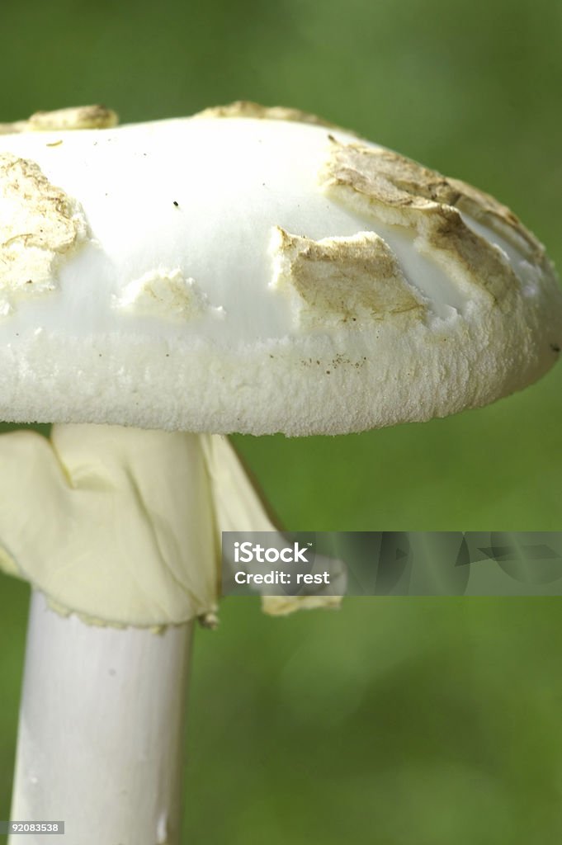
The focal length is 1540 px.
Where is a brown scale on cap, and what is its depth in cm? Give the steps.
Position in the image: (430, 214)
Endpoints: (330, 153), (540, 260)
Apparent size = √((540 - 330)² + (260 - 153)²) = 236 px
Actual size ≈ 2.1 cm
Distance = focal length · actual size / apparent size = 1540 · 2.1 / 236 = 13.7 cm
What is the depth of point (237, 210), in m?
0.13
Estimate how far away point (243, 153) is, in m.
0.14
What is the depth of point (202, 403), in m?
0.12
